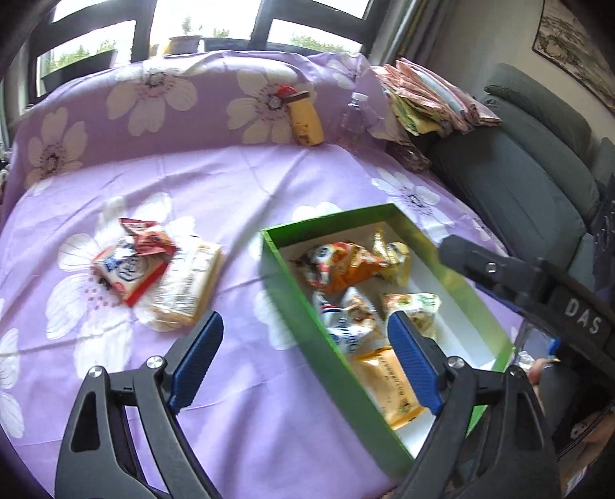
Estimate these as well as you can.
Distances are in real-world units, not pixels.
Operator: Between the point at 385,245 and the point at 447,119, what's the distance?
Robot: ~642 mm.
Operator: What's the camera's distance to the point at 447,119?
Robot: ~594 mm.
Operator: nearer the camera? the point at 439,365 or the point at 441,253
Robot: The point at 439,365.
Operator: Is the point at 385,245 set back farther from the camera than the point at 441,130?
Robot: No.
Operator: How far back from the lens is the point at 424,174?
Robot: ~675 mm.
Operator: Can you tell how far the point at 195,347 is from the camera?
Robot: ~79 mm.
